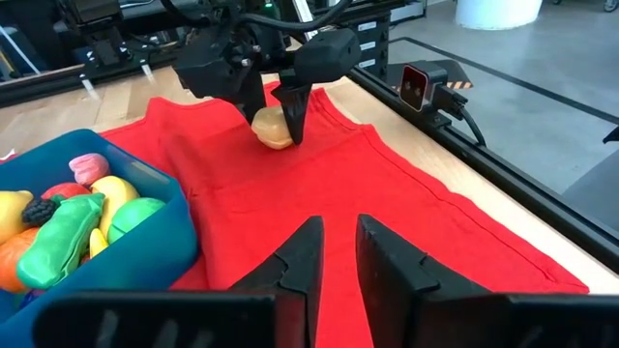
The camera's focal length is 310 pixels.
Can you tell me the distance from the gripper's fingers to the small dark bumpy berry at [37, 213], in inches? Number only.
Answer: 10.2
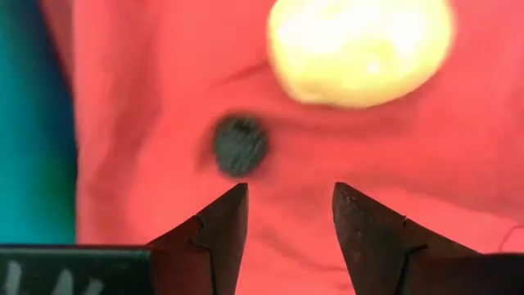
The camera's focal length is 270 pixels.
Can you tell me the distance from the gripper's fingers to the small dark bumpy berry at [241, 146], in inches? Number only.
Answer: 1.2
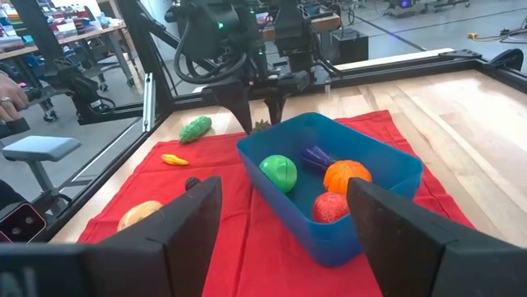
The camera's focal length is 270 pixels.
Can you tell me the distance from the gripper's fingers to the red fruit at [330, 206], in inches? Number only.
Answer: 6.5
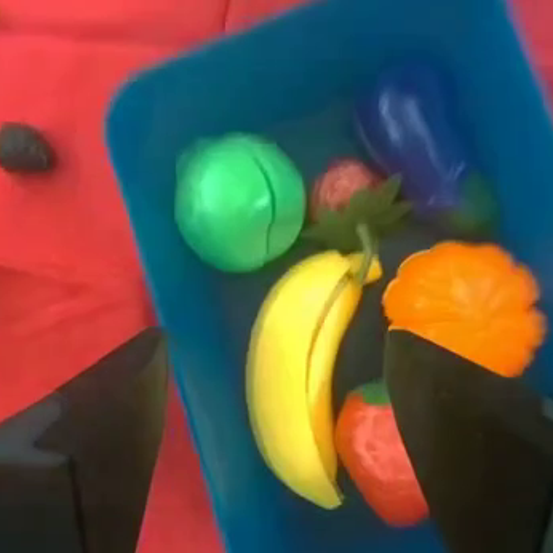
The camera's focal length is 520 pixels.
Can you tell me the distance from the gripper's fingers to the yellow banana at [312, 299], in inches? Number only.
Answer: 3.2
